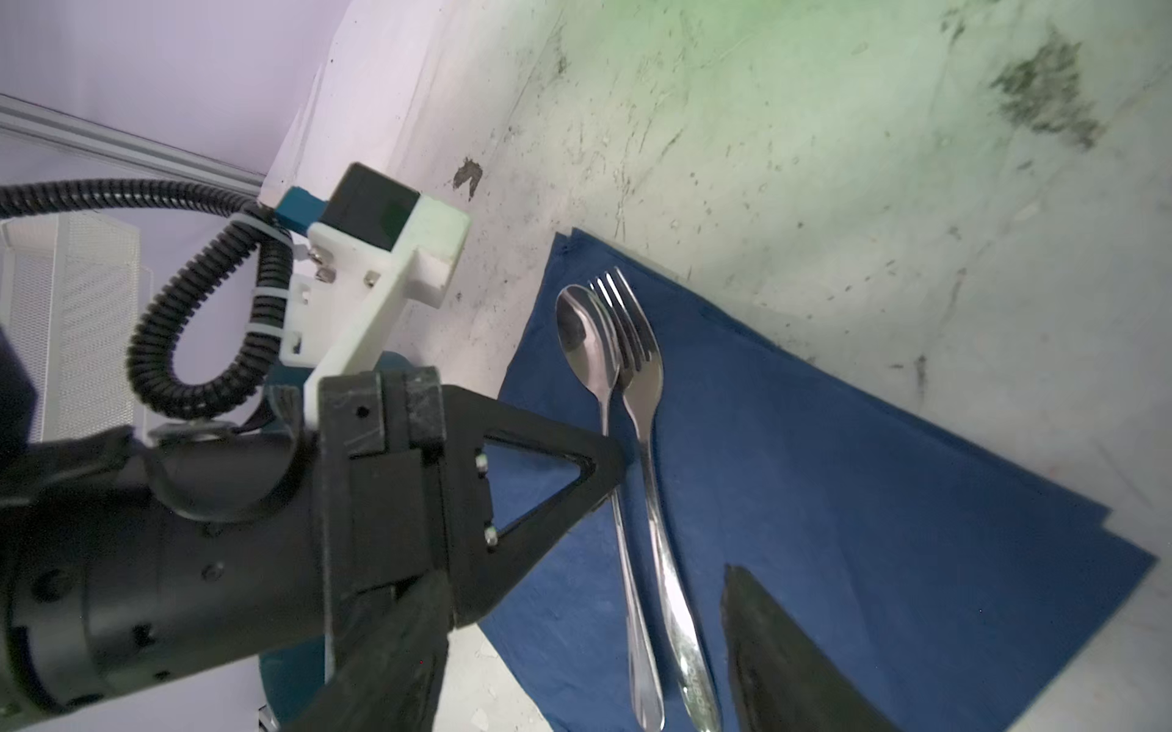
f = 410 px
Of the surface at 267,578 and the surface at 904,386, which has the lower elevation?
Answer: surface at 904,386
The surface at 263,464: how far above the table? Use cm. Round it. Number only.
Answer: 12
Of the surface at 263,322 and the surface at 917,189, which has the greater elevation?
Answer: surface at 263,322
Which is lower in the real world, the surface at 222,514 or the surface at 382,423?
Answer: surface at 382,423
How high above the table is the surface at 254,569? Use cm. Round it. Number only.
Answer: 13
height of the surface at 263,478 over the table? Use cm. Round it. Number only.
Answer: 12
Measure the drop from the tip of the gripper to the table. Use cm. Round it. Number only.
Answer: 8
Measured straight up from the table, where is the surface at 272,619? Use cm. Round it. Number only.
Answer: 12
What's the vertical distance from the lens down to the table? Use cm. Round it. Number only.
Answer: 15
